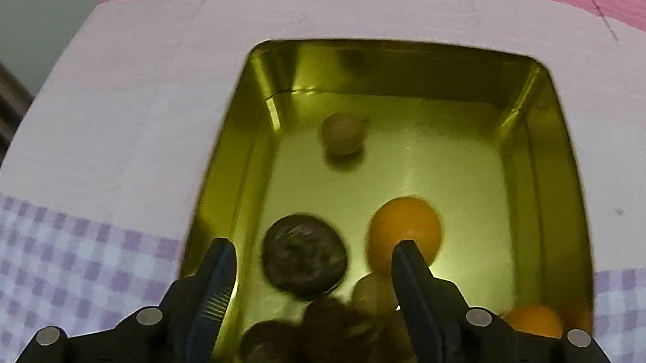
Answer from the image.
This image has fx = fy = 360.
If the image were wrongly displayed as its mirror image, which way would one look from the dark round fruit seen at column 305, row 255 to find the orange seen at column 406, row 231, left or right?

left

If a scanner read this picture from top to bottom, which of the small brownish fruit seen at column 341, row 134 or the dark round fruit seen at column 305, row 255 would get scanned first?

the small brownish fruit

